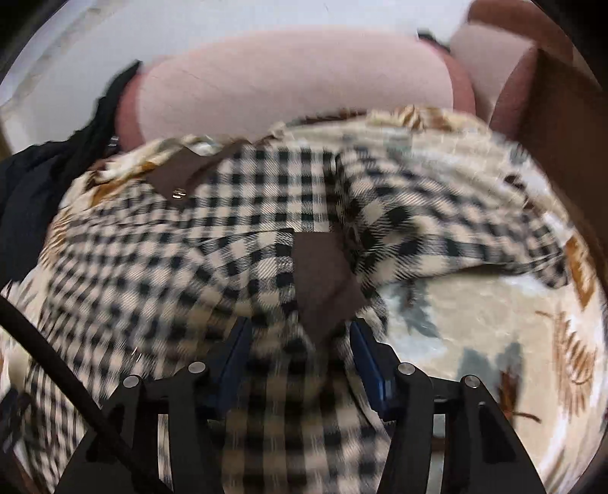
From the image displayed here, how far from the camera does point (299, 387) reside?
0.129m

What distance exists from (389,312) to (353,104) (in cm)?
36.0

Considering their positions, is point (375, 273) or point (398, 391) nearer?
point (398, 391)

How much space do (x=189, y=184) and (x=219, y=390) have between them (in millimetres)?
236

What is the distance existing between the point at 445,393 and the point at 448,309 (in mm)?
119

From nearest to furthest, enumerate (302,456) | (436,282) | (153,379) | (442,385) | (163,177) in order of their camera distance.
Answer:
(442,385), (302,456), (153,379), (436,282), (163,177)

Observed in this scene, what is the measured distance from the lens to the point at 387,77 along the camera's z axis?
305 mm

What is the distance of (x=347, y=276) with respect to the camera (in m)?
0.163

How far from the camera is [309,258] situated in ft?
0.585

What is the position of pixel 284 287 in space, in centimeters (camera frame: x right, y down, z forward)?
(-1.1, 1.8, 16.6)

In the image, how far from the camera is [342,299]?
0.153m

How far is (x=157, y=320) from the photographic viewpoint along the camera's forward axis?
15.1 centimetres

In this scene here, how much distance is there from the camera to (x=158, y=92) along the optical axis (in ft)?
0.957

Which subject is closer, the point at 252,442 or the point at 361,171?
the point at 252,442

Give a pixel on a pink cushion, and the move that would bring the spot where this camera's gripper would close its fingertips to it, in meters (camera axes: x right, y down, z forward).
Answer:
(296,84), offset (-0.007, -0.340, 0.186)

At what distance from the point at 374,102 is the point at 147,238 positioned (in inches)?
16.17

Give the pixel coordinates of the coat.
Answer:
(236, 251)

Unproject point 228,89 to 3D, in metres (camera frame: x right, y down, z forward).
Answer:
(-0.124, -0.298, 0.310)

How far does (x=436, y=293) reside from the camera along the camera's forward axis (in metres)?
0.170
